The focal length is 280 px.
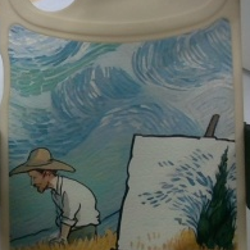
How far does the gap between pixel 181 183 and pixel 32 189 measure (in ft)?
0.139

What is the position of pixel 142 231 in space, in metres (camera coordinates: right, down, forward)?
(0.005, 0.030, 0.080)

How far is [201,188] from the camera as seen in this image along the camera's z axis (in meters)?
0.082

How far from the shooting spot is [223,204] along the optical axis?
0.084 meters

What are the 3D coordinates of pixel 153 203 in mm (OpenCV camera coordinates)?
(8, 22, 81)

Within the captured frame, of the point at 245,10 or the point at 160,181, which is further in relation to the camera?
the point at 245,10

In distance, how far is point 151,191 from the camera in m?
0.081

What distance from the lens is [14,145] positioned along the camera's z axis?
0.254ft

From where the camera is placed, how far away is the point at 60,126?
0.078m

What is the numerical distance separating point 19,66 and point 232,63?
0.204 feet

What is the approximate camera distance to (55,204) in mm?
77

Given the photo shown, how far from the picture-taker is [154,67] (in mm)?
80

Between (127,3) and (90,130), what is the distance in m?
0.038

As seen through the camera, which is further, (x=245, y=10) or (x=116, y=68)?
(x=245, y=10)

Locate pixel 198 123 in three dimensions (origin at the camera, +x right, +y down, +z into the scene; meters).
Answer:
(0.021, 0.000, 0.082)

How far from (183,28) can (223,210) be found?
54 millimetres

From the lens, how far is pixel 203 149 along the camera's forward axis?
83mm

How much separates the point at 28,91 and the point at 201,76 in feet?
0.164

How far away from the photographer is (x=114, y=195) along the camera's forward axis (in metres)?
0.079
